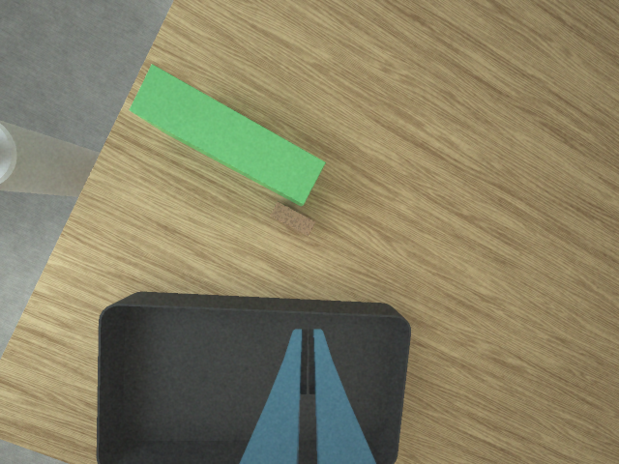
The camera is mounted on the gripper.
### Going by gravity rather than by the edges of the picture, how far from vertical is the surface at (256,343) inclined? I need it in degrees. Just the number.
90

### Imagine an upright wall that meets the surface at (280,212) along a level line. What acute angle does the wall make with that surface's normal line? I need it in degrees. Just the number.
0

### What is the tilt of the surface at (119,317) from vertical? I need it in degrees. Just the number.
0

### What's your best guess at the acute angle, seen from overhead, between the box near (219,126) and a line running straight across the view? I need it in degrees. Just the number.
28

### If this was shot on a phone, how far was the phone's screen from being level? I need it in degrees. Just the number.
6

